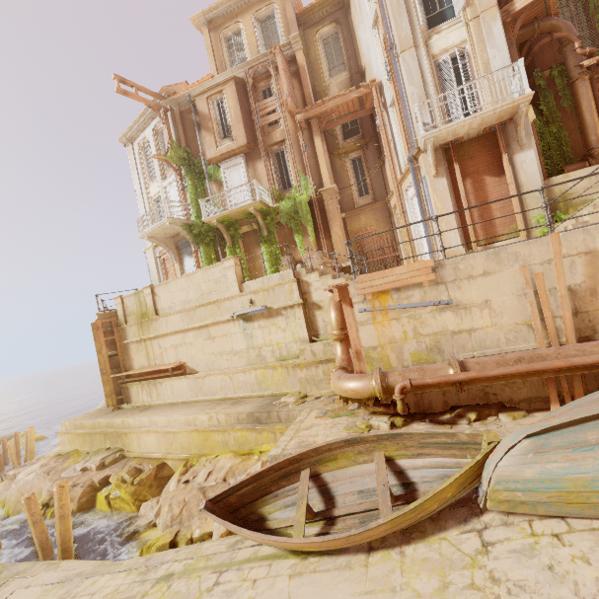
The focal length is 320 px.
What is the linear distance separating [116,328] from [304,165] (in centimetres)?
1340

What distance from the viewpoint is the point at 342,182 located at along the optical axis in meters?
18.9

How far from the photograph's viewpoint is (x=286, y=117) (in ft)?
59.4

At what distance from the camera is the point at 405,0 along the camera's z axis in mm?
12374

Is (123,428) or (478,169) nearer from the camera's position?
(478,169)

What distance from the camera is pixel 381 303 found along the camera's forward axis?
719 cm

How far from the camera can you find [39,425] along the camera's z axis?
3788cm

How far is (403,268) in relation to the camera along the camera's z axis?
275 inches

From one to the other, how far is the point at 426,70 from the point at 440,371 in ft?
39.0

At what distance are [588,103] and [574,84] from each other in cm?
92

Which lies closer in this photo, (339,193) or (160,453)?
(160,453)

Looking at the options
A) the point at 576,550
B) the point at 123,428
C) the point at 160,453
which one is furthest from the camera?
the point at 123,428

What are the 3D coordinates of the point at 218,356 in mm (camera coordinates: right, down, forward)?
(-3474, 2462, 13492)

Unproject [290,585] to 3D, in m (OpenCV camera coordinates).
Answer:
(-0.13, 4.32, 4.67)

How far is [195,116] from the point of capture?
19854mm

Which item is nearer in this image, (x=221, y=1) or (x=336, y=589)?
(x=336, y=589)

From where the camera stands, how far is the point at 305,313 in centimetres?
1168

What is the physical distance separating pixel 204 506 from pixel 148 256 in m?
20.4

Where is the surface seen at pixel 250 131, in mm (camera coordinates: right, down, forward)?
(-2871, -9733, 18545)

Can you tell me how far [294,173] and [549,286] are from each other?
46.8 feet

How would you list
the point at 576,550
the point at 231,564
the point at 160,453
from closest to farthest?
the point at 576,550 → the point at 231,564 → the point at 160,453

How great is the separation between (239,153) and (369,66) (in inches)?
327

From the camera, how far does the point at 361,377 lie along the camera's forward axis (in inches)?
267
